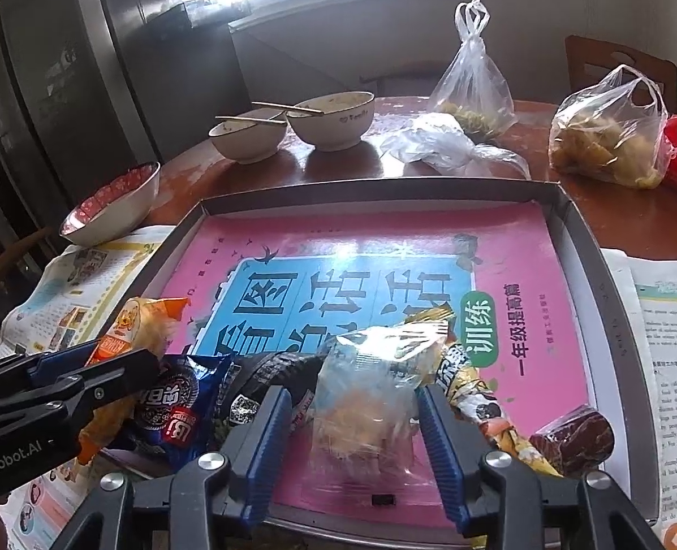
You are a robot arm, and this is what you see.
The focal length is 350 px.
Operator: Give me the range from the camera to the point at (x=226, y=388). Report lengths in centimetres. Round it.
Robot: 15 centimeters
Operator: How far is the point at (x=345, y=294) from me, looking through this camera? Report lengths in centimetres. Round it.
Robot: 21 centimeters
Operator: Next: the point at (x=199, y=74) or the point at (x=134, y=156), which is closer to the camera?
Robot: The point at (x=134, y=156)
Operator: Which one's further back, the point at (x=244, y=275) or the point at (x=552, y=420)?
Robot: The point at (x=244, y=275)
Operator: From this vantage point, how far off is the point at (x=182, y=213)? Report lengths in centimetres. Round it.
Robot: 39 centimeters
